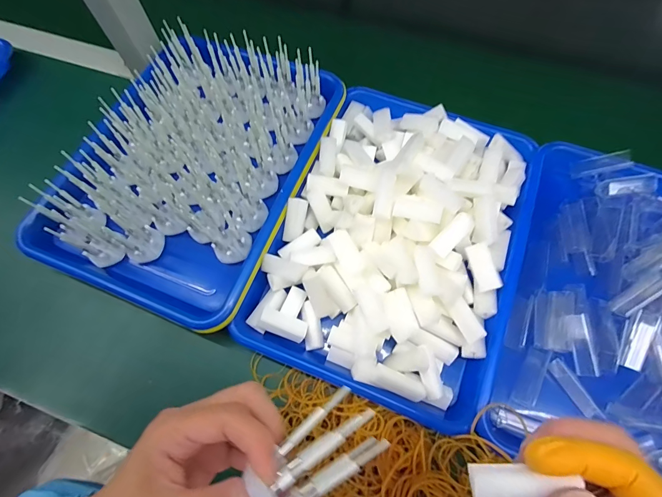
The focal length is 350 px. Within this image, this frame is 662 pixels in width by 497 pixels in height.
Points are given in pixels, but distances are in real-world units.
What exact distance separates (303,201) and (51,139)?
509 millimetres

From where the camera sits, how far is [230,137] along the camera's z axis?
397mm

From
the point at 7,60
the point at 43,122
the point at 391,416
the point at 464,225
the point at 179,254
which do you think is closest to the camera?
the point at 391,416

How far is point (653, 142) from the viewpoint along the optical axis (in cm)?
125.8

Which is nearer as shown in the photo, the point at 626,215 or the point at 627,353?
the point at 627,353

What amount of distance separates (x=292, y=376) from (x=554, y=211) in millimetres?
325

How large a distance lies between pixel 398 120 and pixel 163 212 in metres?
0.285

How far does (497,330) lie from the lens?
32.0 cm

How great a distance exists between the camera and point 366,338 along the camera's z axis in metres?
0.310

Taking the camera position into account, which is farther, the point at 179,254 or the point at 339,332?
the point at 179,254

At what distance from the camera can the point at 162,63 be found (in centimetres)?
39.5

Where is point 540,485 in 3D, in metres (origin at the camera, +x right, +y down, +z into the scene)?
(0.091, 0.103, 0.152)

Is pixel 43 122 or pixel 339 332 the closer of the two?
pixel 339 332

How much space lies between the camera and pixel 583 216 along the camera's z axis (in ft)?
1.192

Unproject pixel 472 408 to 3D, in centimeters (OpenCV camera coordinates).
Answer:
(12.2, 13.8, 30.1)

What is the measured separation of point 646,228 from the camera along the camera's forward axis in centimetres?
36.4

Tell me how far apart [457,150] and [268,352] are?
0.290 meters

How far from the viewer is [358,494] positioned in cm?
29.2

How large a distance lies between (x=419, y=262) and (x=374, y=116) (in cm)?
19.2

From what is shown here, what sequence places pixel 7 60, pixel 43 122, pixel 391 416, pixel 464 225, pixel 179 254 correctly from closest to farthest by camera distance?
1. pixel 391 416
2. pixel 464 225
3. pixel 179 254
4. pixel 7 60
5. pixel 43 122

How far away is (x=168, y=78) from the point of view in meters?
0.400

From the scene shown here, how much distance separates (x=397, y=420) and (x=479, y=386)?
79 millimetres

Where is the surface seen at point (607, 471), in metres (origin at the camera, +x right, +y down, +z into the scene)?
(0.118, 0.095, 0.149)
